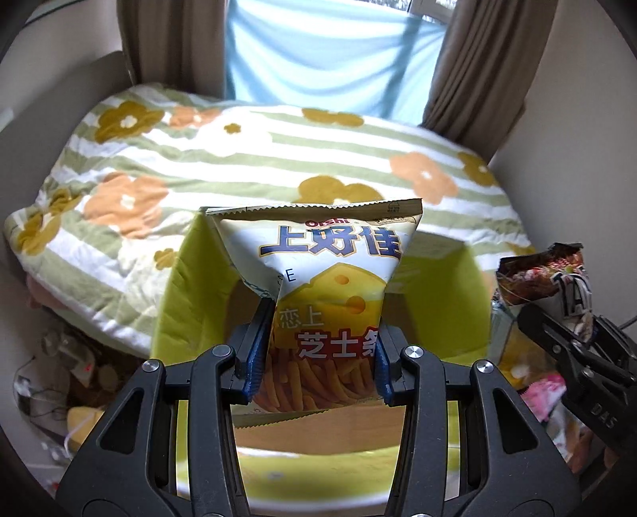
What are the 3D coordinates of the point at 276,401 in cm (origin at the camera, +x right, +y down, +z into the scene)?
(-1.9, 6.9, 9.1)

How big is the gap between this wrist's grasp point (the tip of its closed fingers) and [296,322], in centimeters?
4.4

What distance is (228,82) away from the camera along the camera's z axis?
97.8cm

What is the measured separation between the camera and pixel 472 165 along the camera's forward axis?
0.972 metres

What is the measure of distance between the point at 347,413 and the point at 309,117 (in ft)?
3.289

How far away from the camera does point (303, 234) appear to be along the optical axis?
0.098 metres

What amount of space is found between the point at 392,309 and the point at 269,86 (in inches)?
46.51

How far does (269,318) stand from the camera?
101mm

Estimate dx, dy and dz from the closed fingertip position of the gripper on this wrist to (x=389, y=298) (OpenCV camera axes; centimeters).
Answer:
(10.0, 4.1, 20.1)

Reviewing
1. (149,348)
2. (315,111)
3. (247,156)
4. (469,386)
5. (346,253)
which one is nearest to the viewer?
(469,386)

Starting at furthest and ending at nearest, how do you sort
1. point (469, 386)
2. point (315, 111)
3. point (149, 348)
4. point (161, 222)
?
point (315, 111) → point (161, 222) → point (149, 348) → point (469, 386)

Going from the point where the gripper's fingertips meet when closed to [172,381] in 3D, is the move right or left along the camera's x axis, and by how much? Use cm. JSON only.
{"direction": "left", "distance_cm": 4.9}

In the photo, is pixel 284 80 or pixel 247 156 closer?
pixel 247 156

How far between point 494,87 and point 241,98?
52.34 inches

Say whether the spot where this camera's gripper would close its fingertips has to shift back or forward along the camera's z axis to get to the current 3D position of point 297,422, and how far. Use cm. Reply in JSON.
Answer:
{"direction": "forward", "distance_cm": 9.1}

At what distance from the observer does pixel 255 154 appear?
28.91 inches

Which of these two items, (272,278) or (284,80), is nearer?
(272,278)

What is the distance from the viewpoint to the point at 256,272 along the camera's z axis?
0.097 meters

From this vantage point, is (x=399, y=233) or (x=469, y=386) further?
(x=399, y=233)

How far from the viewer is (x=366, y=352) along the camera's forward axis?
8.6cm

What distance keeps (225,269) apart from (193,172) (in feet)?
1.694

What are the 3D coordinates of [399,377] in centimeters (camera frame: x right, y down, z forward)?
(2.6, 4.3, 6.9)

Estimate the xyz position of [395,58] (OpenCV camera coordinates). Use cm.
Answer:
(38.6, -92.9, 92.1)

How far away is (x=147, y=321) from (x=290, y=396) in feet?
1.640

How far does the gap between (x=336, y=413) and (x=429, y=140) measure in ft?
3.710

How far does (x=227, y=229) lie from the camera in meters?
0.100

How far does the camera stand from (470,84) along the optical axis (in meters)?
0.852
